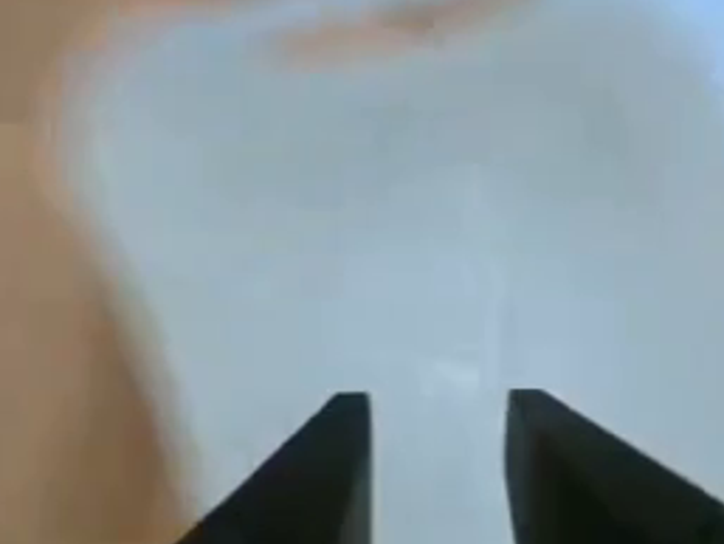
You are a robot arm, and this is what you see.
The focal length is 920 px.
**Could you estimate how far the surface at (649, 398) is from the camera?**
Measured from the camera, the surface at (649, 398) is 0.244m away.

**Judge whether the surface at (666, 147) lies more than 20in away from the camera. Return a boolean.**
false

